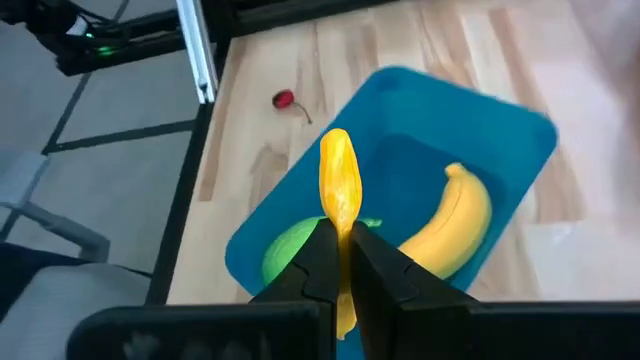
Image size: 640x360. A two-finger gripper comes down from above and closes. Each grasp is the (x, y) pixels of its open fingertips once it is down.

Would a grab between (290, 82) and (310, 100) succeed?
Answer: No

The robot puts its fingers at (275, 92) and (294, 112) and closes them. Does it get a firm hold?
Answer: Yes

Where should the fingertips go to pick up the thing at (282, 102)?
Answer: [[262, 107], [307, 95]]

